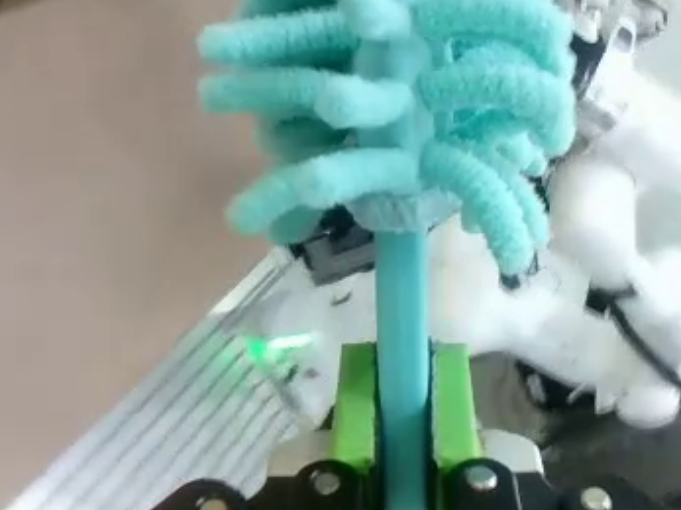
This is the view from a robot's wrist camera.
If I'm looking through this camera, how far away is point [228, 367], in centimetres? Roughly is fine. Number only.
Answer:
108
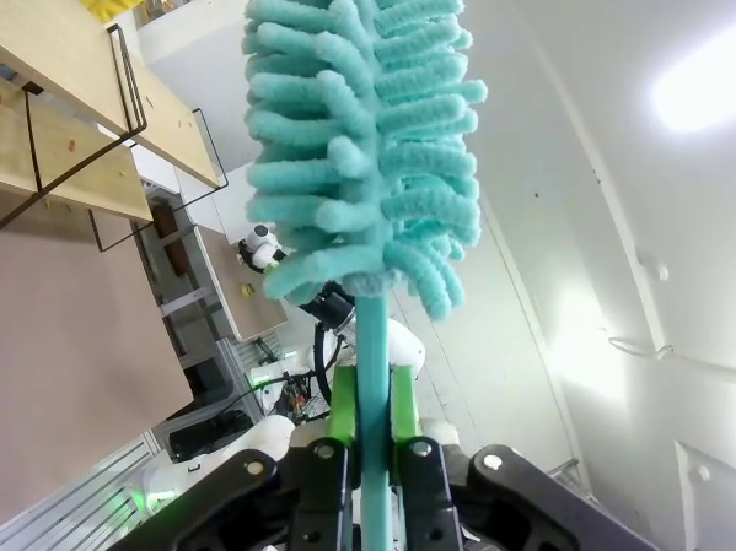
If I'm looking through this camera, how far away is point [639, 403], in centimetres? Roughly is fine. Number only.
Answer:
225
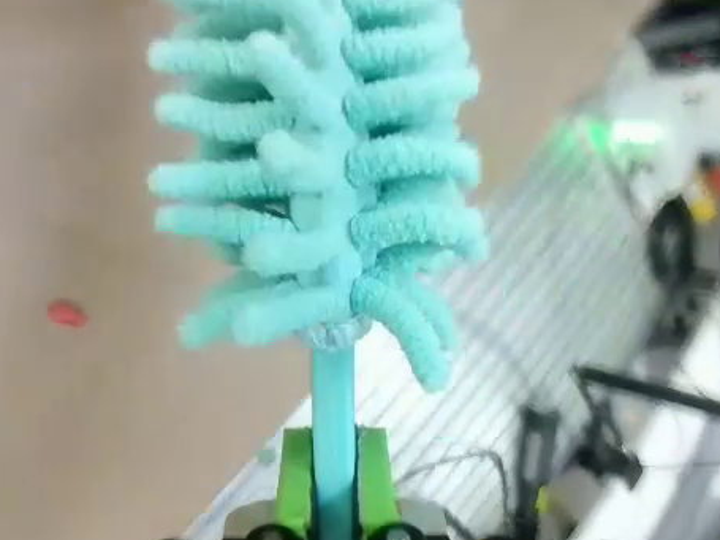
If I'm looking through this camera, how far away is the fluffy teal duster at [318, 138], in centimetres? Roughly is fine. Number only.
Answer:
10
